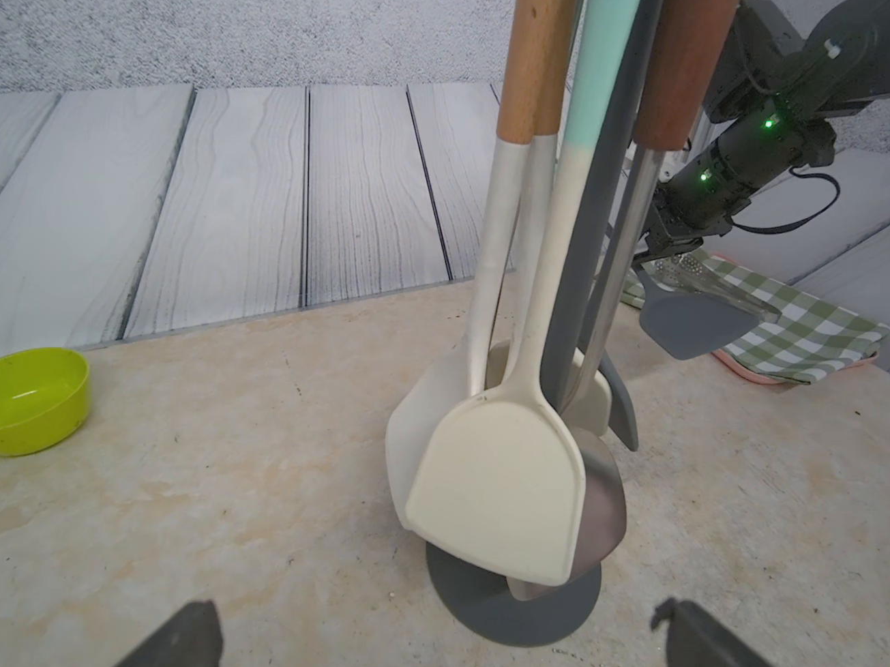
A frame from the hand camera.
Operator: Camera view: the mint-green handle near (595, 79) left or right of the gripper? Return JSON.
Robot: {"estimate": "right"}
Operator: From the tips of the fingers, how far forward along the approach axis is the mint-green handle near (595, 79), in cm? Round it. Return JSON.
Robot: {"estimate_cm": 12}
